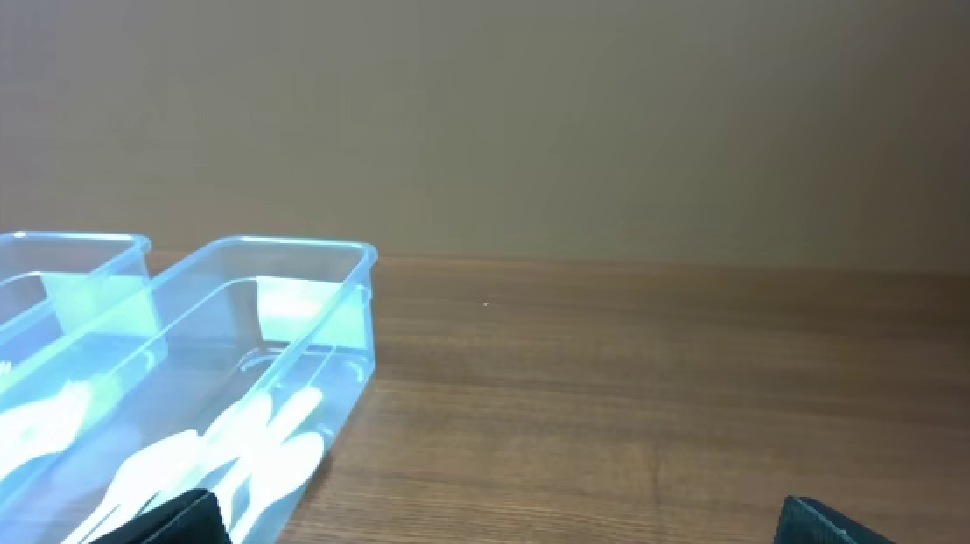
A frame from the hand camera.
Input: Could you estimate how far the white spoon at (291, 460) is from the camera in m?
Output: 0.352
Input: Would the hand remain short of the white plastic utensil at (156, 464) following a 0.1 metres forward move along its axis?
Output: Yep.
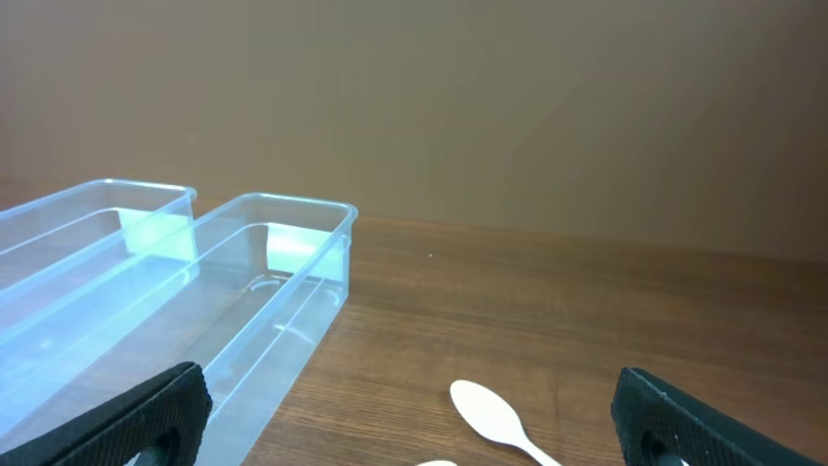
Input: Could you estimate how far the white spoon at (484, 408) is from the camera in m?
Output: 0.318
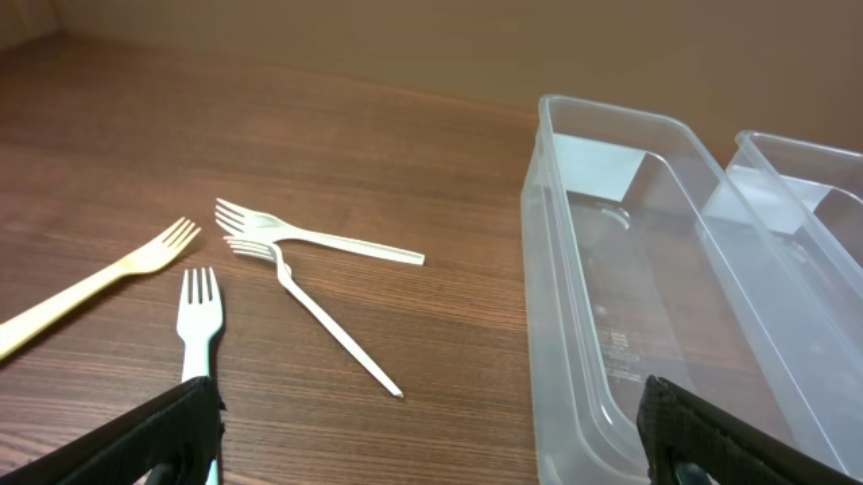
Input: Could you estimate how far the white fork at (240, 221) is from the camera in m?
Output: 0.346
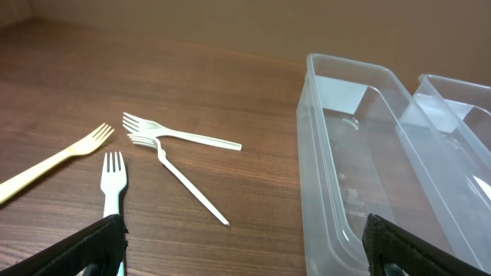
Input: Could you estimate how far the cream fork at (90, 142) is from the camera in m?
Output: 0.309
